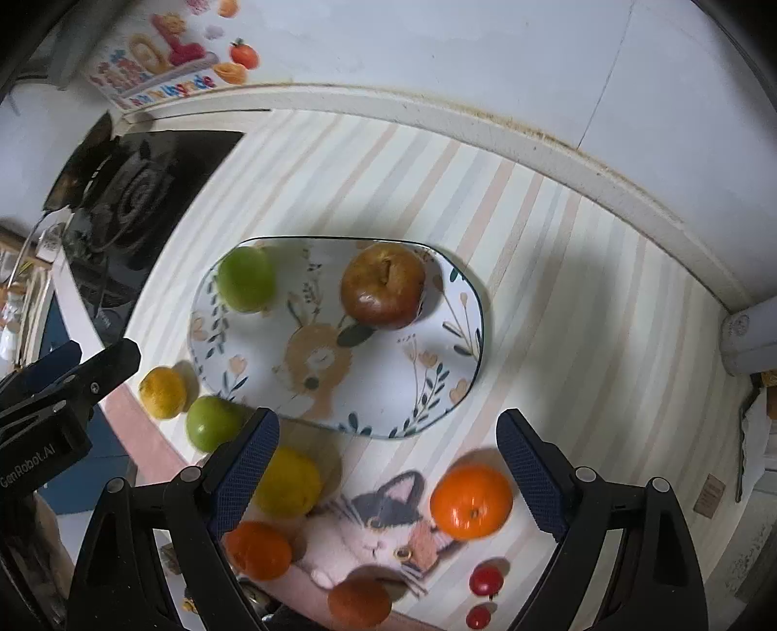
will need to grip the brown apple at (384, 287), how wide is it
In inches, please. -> About 2.2 inches across.
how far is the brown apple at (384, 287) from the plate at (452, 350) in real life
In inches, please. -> Roughly 3.0 inches in a straight line.
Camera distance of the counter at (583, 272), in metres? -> 0.240 metres from the camera.
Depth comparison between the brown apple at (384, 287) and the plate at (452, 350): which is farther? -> The plate is farther.
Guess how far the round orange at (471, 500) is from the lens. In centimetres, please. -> That's 17.9 centimetres.
